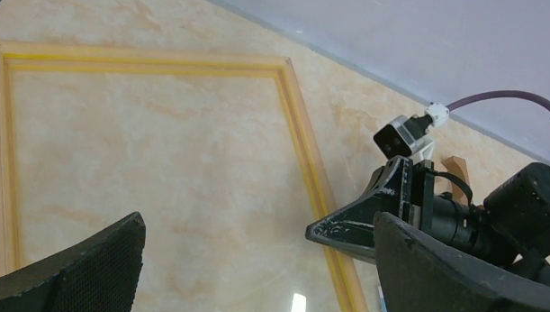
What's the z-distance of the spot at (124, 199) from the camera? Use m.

Close to 0.368 metres.

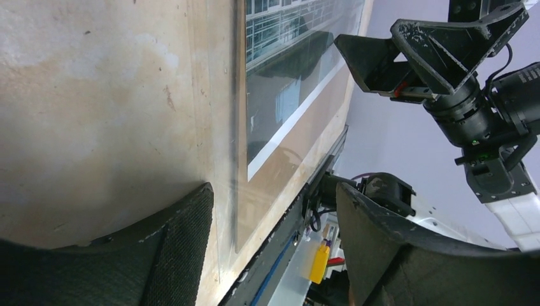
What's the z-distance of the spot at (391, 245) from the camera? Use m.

Close to 0.077 metres.

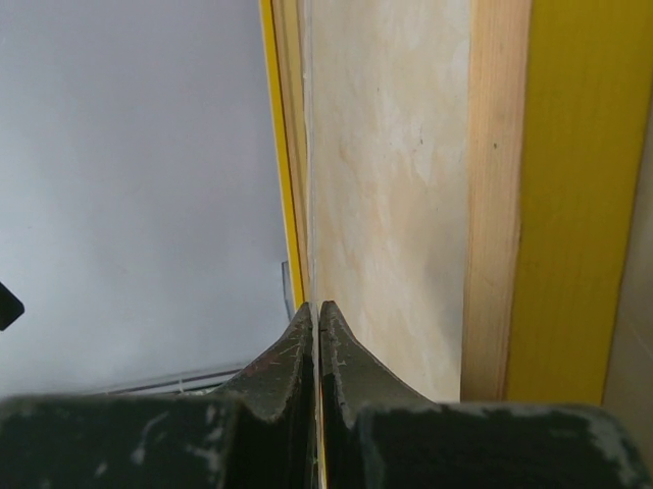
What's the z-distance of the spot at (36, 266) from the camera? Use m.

Close to 0.610 metres.

